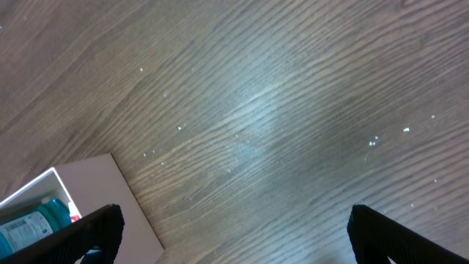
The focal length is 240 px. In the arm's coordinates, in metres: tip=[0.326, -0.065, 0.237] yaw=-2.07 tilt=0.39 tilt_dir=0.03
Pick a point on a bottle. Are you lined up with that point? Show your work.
Bottle: at (26, 229)
Going straight down, the gripper lands at: (269, 139)
Offset right in the image ≈ -0.355 m
Offset up in the image ≈ -0.141 m
Image right, in the arm's axes = (cos(yaw), sin(yaw)) = (cos(-2.07), sin(-2.07)) = (-0.479, -0.878)
Image up, in the arm's axes = (-sin(yaw), cos(yaw)) = (0.878, -0.479)
Move = offset right * image right + offset up * image up = -0.355 * (-0.479, -0.878) + (-0.141) * (0.878, -0.479) = (0.046, 0.379) m
New position = tip + move = (0.326, -0.065) + (0.046, 0.379) = (0.372, 0.314) m
Distance to move = sqrt(0.046^2 + 0.379^2) = 0.382 m
Lined up (within 0.02 m)? 0.382 >= 0.02, so no
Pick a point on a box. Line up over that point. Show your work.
Box: at (85, 182)
Going straight down, the gripper lands at: (269, 139)
Offset right in the image ≈ -0.242 m
Offset up in the image ≈ -0.059 m
Image right, in the arm's axes = (cos(yaw), sin(yaw)) = (cos(-2.07), sin(-2.07)) = (-0.479, -0.878)
Image up, in the arm's axes = (-sin(yaw), cos(yaw)) = (0.878, -0.479)
Move = offset right * image right + offset up * image up = -0.242 * (-0.479, -0.878) + (-0.059) * (0.878, -0.479) = (0.064, 0.241) m
New position = tip + move = (0.326, -0.065) + (0.064, 0.241) = (0.390, 0.176) m
Distance to move = sqrt(0.064^2 + 0.241^2) = 0.249 m
Lined up already (within 0.02 m)? 0.249 >= 0.02, so no
